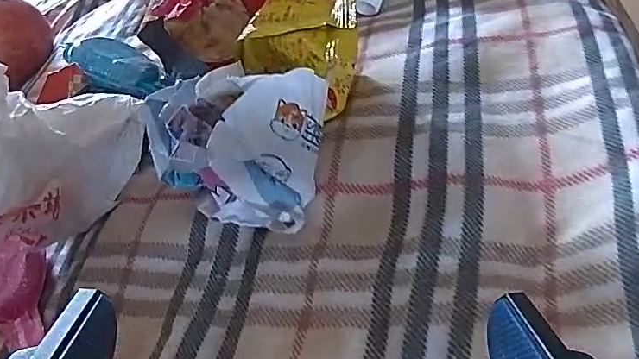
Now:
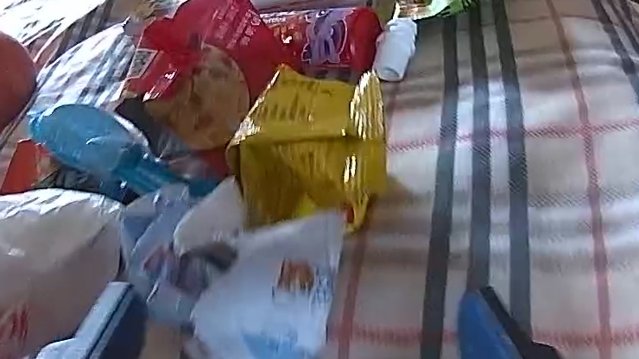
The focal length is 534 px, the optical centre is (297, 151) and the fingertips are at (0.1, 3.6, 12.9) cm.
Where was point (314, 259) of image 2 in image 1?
[303, 105]
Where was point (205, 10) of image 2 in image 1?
out of view
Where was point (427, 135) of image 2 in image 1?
[397, 47]
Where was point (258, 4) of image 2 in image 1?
out of view
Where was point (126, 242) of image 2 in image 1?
[150, 118]
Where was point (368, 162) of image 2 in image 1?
[345, 43]
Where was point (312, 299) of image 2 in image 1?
[302, 139]
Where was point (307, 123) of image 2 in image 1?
[297, 22]
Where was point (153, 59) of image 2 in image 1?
out of view
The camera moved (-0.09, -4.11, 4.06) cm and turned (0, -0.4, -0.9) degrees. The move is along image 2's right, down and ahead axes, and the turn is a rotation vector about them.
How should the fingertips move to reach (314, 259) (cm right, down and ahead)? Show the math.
Match in image 1: (303, 105)
Lens distortion: small
Without the rotation = (303, 105) rotated by (0, 0.4, 0.9) degrees = (307, 105)
Disparity in y = 105 - 259 = -154 px
Pixels from centre = 105 - 151 = -46 px
Depth = (focal length * move down - pixels from centre * move ahead) / disparity = (534 * (-4.11) - (-46) * 4.06) / (-154) = (-2194.74 - (-186.76)) / (-154) = -2007.98 / (-154) = 13.0 cm
Right of the camera = (x - centre x) * depth / focal length = (314 - 297) * 13.0 / 534 = 0.4 cm
Down from the camera = (y - centre y) * depth / focal length = (259 - 151) * 13.0 / 534 = 2.6 cm
From the fingertips = (right, down, depth) - fingertips = (0.4, 2.6, 13.0) - (0.1, 3.6, 12.9) = (0.3, -1.0, 0.1) cm
Is that point where the fingertips would close? yes
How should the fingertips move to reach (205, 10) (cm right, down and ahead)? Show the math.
Match in image 1: out of view, so can't triangulate
Estimated depth ≈ 21.4 cm
Right of the camera ≈ -3.8 cm
Down from the camera ≈ -5.8 cm
From the fingertips = (right, down, depth) - fingertips = (-3.8, -5.8, 21.4) - (0.1, 3.6, 12.9) = (-3.9, -9.4, 8.5) cm
Is that point where the fingertips would close? no
